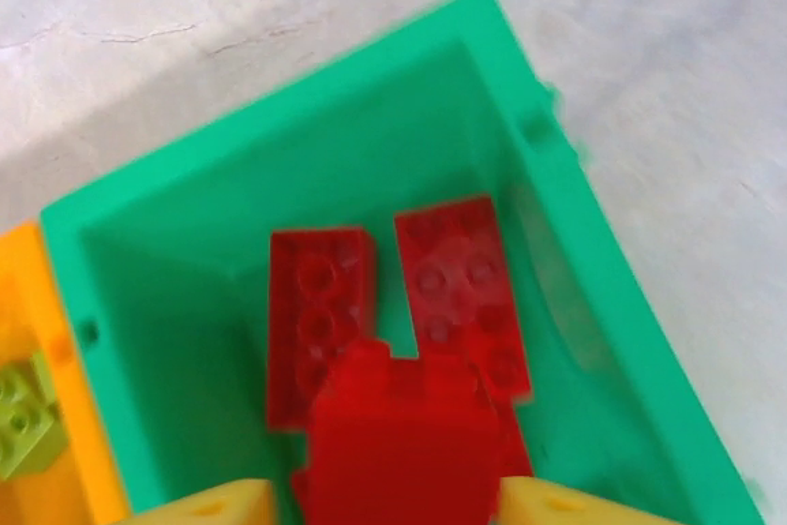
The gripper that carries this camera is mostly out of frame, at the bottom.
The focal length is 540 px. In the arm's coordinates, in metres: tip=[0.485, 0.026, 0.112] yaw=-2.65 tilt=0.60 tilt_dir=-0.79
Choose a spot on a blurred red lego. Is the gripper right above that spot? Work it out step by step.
Blurred red lego: pixel (403, 480)
Where the gripper would land: (384, 506)
Offset right in the image ≈ 0.004 m
Offset up in the image ≈ 0.005 m
Image right, in the arm's axes = (cos(yaw), sin(yaw)) = (cos(-2.65), sin(-2.65)) = (-0.882, -0.472)
Image up, in the arm's axes = (-sin(yaw), cos(yaw)) = (0.472, -0.882)
Move = offset right × image right + offset up × image up = 0.004 × (-0.882, -0.472) + 0.005 × (0.472, -0.882) = (-0.001, -0.006) m
Target = tip + move = (0.485, 0.026) + (-0.001, -0.006) = (0.484, 0.020) m
Distance to move = √((-0.001)² + (-0.006)²) = 0.006 m
Lined up (within 0.02 m)? 0.006 < 0.02, so yes
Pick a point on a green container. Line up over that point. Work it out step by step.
Green container: pixel (353, 124)
Where the gripper would land: (384, 506)
Offset right in the image ≈ -0.011 m
Offset up in the image ≈ 0.083 m
Image right, in the arm's axes = (cos(yaw), sin(yaw)) = (cos(-2.65), sin(-2.65)) = (-0.882, -0.472)
Image up, in the arm's axes = (-sin(yaw), cos(yaw)) = (0.472, -0.882)
Move = offset right × image right + offset up × image up = -0.011 × (-0.882, -0.472) + 0.083 × (0.472, -0.882) = (0.049, -0.068) m
Target = tip + move = (0.485, 0.026) + (0.049, -0.068) = (0.534, -0.042) m
Distance to move = √(0.049² + (-0.068)²) = 0.084 m
Already lined up (within 0.02 m)? 0.084 ≥ 0.02, so no
